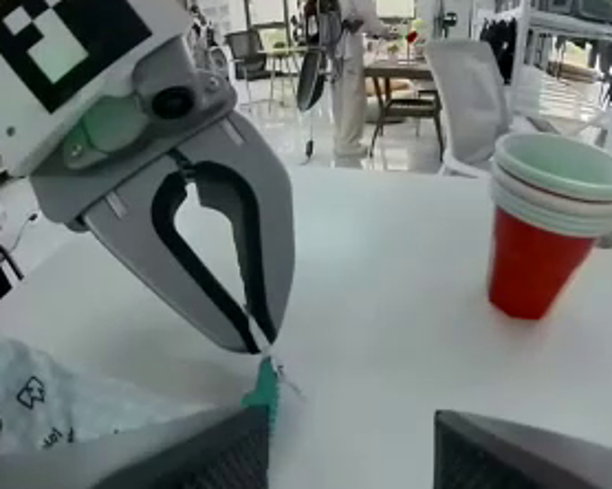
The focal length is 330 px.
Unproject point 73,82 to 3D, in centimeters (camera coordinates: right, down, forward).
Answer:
(-8.8, -5.9, 10.6)

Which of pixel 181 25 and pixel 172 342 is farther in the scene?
pixel 172 342

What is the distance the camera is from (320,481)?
0.13 meters

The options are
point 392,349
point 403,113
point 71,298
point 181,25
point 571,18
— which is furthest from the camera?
point 403,113

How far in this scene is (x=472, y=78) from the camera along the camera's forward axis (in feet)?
3.14

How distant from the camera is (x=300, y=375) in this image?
6.92 inches

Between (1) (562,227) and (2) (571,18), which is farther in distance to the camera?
(2) (571,18)

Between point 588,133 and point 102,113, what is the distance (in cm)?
170.5

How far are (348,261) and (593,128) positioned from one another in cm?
156.6

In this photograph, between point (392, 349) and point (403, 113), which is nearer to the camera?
point (392, 349)

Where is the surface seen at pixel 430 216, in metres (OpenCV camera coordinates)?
(0.113, -0.026, 0.287)

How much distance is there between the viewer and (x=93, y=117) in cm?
12.5

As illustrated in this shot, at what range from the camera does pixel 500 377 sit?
0.15 m

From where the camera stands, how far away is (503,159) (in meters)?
0.14

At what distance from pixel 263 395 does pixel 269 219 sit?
0.08 meters

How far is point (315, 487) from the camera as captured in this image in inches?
5.01

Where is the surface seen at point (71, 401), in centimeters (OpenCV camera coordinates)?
(-12.1, 7.8, 14.4)

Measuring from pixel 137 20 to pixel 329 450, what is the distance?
0.655 ft

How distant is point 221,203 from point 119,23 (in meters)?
0.10

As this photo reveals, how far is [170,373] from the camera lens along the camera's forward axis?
0.18 metres

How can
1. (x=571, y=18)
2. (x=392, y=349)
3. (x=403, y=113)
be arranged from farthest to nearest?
(x=403, y=113) → (x=571, y=18) → (x=392, y=349)

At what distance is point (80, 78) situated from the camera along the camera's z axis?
0.11m

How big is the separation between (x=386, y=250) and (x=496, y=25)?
157.0 cm
